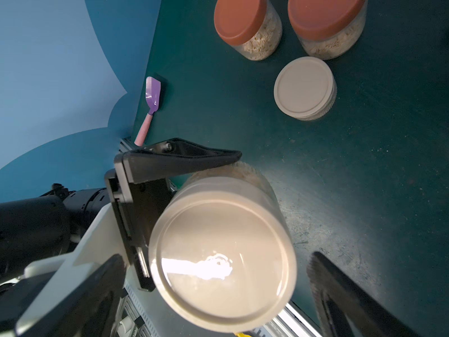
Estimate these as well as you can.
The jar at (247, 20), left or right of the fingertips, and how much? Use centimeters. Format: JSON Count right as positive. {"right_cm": 5}
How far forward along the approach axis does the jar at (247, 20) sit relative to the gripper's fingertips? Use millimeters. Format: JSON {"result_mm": 267}
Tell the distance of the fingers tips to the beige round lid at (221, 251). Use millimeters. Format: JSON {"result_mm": 8}
